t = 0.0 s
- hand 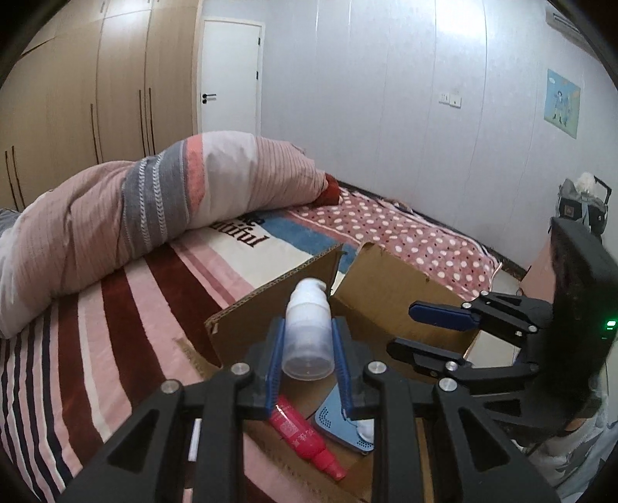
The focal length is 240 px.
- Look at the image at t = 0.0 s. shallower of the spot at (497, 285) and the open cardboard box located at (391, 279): The open cardboard box located at (391, 279)
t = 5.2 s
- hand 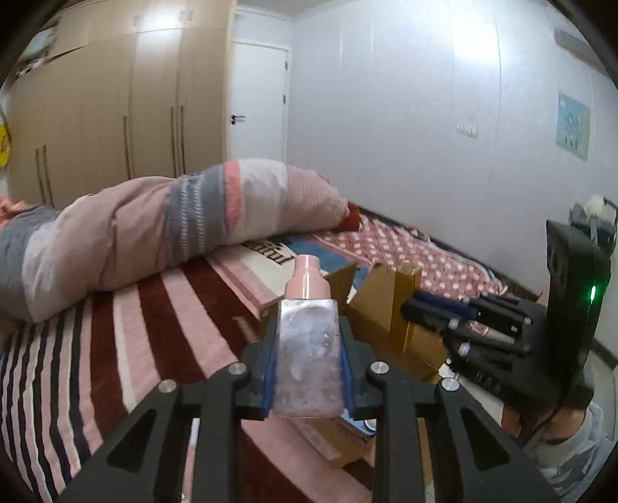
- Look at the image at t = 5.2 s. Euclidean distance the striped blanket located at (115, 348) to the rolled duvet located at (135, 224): 0.27 metres
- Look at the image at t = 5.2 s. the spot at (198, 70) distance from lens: 1.34 metres
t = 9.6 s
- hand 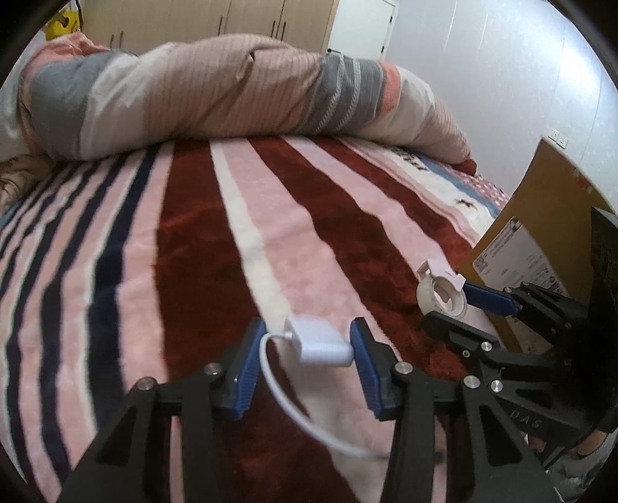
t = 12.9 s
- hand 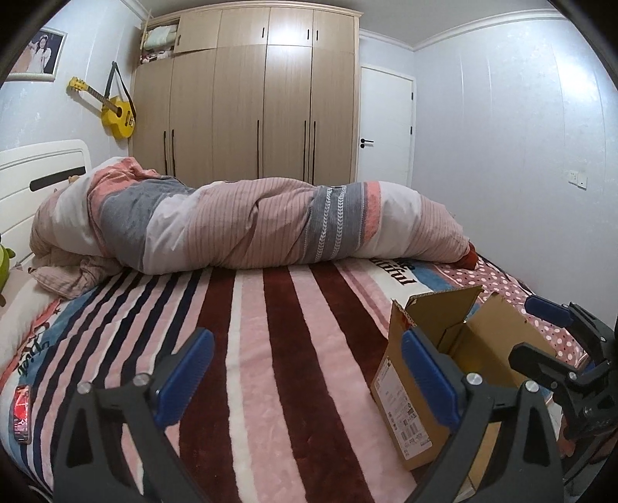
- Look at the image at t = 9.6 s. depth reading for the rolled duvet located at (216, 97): 0.33 metres
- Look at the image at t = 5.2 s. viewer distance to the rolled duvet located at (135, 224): 0.43 metres
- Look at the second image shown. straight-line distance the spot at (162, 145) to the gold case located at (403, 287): 2.07 metres
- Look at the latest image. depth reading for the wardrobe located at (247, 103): 1.66 metres
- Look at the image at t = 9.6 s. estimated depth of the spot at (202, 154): 0.35 metres
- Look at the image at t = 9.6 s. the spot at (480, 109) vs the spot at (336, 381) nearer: The spot at (336, 381)
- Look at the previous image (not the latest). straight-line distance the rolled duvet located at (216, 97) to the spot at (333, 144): 0.26 metres
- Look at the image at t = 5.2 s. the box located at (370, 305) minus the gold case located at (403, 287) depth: 0.11 metres
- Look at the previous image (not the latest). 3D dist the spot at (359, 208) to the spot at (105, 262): 0.28 metres
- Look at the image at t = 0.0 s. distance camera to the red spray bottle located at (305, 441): 0.19 metres
